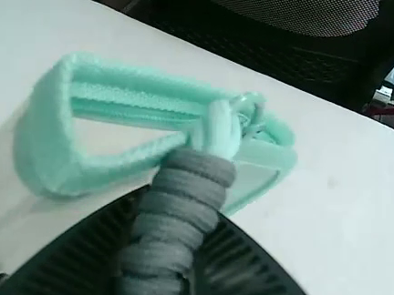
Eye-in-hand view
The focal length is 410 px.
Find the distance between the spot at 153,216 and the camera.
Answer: 110 millimeters
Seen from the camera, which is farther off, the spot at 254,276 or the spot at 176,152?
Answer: the spot at 176,152
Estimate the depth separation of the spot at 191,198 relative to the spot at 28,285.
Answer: 23 millimeters
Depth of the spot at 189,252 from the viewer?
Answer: 109 millimeters
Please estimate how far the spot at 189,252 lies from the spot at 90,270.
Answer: 26 millimeters
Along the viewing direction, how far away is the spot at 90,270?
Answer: 99 millimeters
